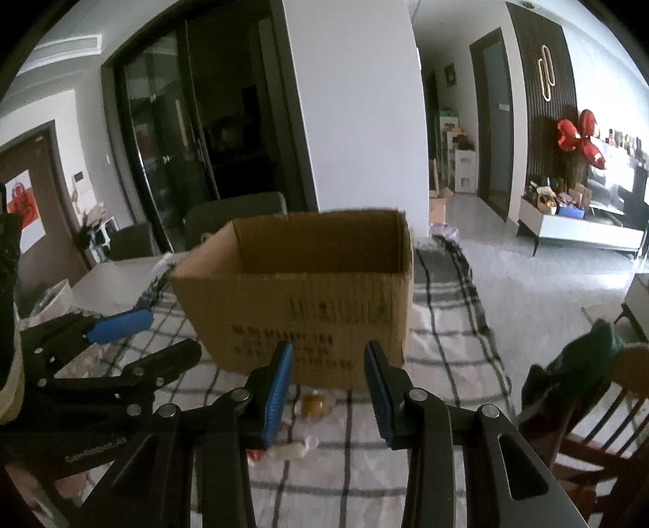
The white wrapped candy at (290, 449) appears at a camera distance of 0.20m.
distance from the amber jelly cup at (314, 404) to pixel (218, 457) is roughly 0.20m
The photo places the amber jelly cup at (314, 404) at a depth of 0.23m.
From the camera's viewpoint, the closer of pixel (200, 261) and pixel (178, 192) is pixel (200, 261).
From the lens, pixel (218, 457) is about 0.05m away.
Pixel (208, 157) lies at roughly 1.32m from the camera.
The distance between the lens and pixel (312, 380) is 0.25m.
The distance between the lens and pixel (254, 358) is 0.25m.
